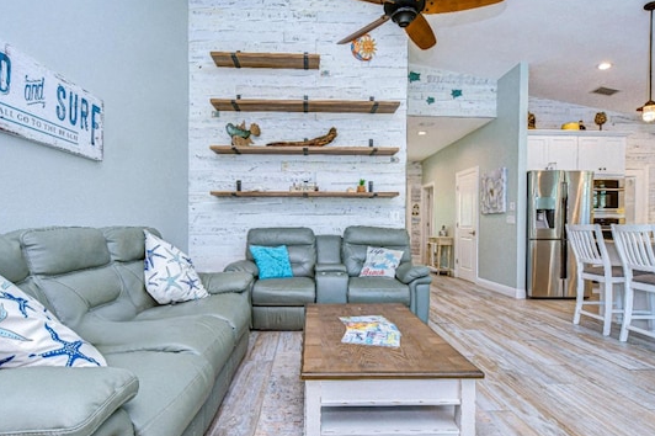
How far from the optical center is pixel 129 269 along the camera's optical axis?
229 cm

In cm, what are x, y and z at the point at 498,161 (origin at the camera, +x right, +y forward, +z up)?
(255, 537, 84)

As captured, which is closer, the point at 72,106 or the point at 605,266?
the point at 72,106

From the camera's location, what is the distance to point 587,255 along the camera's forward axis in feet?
11.8

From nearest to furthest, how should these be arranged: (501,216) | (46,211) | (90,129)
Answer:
(46,211), (90,129), (501,216)

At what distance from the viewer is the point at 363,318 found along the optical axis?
6.76ft

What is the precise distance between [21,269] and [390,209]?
11.3 feet

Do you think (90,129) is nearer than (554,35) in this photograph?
Yes

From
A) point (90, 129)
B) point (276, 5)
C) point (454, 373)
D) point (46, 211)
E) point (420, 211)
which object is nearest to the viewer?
point (454, 373)

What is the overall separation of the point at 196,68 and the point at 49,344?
12.2 feet

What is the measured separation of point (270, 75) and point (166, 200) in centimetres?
186

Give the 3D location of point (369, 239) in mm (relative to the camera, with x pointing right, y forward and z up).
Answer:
(463, 3910, -234)

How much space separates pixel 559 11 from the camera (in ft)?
12.1

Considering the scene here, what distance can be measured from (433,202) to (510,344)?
5.61 m

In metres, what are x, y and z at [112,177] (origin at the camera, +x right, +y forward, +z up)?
(-1.56, 2.55, 0.29)

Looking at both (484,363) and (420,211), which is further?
(420,211)

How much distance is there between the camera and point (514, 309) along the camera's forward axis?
4195mm

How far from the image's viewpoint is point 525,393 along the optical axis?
2.13 m

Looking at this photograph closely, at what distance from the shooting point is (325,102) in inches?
152

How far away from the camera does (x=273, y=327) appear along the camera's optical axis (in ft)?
10.6

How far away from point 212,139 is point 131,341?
3.00 meters

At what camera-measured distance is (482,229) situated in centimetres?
591

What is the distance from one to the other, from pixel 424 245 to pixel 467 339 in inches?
241
